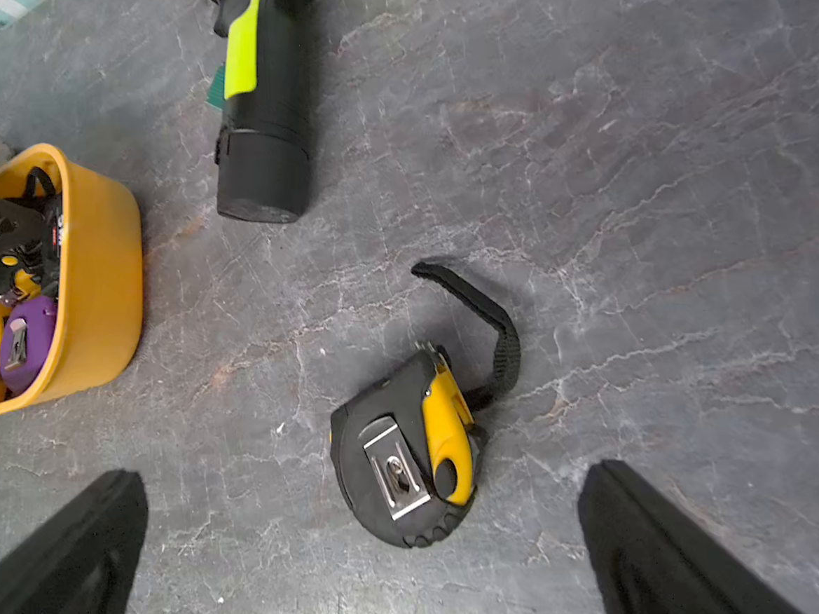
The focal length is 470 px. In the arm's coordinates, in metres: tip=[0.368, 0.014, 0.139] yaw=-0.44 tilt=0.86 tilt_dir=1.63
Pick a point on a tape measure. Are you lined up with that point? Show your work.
Tape measure: pixel (408, 457)
Spot straight below the gripper: (508, 436)
Error right in the picture ≈ -0.031 m
Error up in the picture ≈ -0.006 m
Picture right, in the arm's axes = (cos(yaw), sin(yaw)) = (cos(-0.44), sin(-0.44)) = (0.905, -0.426)
Picture up, in the arm's axes = (-sin(yaw), cos(yaw)) = (0.426, 0.905)
Move = error right × picture right + error up × picture up = -0.031 × (0.905, -0.426) + (-0.006) × (0.426, 0.905) = (-0.031, 0.008) m
New position = tip + move = (0.368, 0.014) + (-0.031, 0.008) = (0.337, 0.022) m
Distance to move = √((-0.031)² + 0.008²) = 0.032 m
Lined up (within 0.02 m)? 0.032 ≥ 0.02, so no
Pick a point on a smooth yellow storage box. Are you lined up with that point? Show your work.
Smooth yellow storage box: pixel (107, 282)
Spot straight below the gripper: (508, 436)
Error right in the picture ≈ -0.243 m
Error up in the picture ≈ 0.077 m
Picture right, in the arm's axes = (cos(yaw), sin(yaw)) = (cos(-0.44), sin(-0.44)) = (0.905, -0.426)
Picture up, in the arm's axes = (-sin(yaw), cos(yaw)) = (0.426, 0.905)
Move = error right × picture right + error up × picture up = -0.243 × (0.905, -0.426) + 0.077 × (0.426, 0.905) = (-0.187, 0.173) m
New position = tip + move = (0.368, 0.014) + (-0.187, 0.173) = (0.181, 0.187) m
Distance to move = √((-0.187)² + 0.173²) = 0.255 m
Lined up (within 0.02 m)? 0.255 ≥ 0.02, so no
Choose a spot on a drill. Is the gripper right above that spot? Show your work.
Drill: pixel (267, 50)
Spot straight below the gripper: (508, 436)
Error right in the picture ≈ -0.105 m
Error up in the picture ≈ 0.184 m
Picture right, in the arm's axes = (cos(yaw), sin(yaw)) = (cos(-0.44), sin(-0.44)) = (0.905, -0.426)
Picture up, in the arm's axes = (-sin(yaw), cos(yaw)) = (0.426, 0.905)
Move = error right × picture right + error up × picture up = -0.105 × (0.905, -0.426) + 0.184 × (0.426, 0.905) = (-0.017, 0.211) m
New position = tip + move = (0.368, 0.014) + (-0.017, 0.211) = (0.351, 0.225) m
Distance to move = √((-0.017)² + 0.211²) = 0.212 m
Lined up (within 0.02 m)? 0.212 ≥ 0.02, so no
